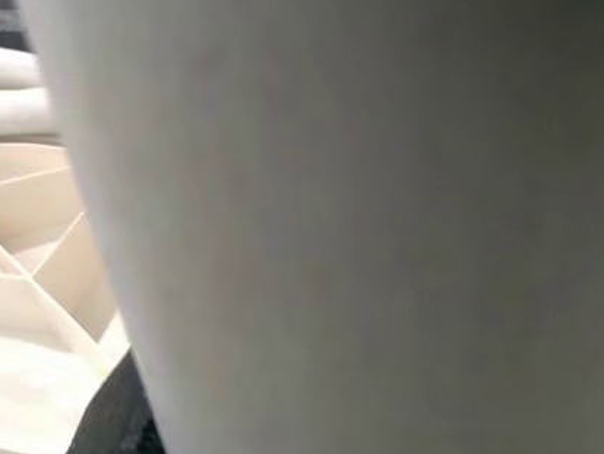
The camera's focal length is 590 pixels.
How much greater is the camera distance to the spot at (85, 447) than to the leg at (376, 158)? A rough figure will do.
Answer: 2 cm.
What's the depth to the spot at (540, 325)? A rough figure will do.
Answer: 5 cm.
Say the depth of the spot at (21, 331). A rough figure will do.
Answer: 21 cm.
Give the 3D distance separating the spot at (85, 447) and the spot at (389, 336). A rough figure will do.
Answer: 4 cm.
What's the depth of the spot at (3, 186) in this frame? A rough figure will do.
Answer: 25 cm.
